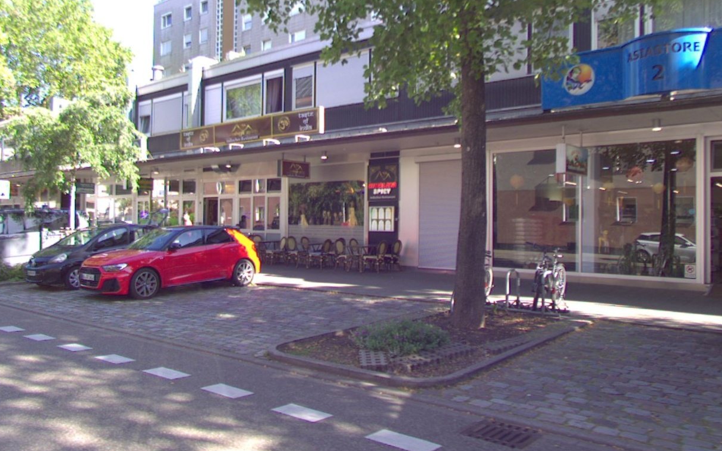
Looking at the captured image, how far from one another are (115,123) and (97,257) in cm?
588

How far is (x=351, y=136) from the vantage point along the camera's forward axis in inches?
713

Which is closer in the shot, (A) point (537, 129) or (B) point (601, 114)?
(B) point (601, 114)

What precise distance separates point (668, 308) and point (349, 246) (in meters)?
9.84

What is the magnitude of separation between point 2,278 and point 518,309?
12498mm

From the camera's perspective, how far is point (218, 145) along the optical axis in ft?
62.1

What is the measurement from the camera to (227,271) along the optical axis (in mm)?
13274

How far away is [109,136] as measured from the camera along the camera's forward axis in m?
17.3

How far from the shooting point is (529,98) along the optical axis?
1463cm

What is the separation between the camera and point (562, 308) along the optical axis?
977 centimetres

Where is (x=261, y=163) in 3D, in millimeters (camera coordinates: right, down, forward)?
(-3507, -2110, 20557)

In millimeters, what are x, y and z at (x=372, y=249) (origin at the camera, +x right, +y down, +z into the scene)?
(332, 693, 17547)

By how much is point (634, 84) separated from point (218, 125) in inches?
489

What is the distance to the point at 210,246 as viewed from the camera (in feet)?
42.7

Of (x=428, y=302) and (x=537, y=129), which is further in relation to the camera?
(x=537, y=129)

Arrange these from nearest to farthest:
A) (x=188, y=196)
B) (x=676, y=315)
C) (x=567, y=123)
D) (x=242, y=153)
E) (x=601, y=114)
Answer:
(x=676, y=315) < (x=601, y=114) < (x=567, y=123) < (x=242, y=153) < (x=188, y=196)

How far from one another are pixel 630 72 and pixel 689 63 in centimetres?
98

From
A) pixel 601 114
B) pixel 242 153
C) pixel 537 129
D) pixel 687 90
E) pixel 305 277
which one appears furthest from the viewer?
pixel 242 153

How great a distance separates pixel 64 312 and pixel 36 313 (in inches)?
20.1

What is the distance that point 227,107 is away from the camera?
22197 millimetres

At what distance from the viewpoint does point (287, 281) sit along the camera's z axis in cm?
1459

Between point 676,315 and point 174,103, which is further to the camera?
point 174,103

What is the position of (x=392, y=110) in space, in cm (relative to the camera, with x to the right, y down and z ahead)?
(90, -324, 1717)
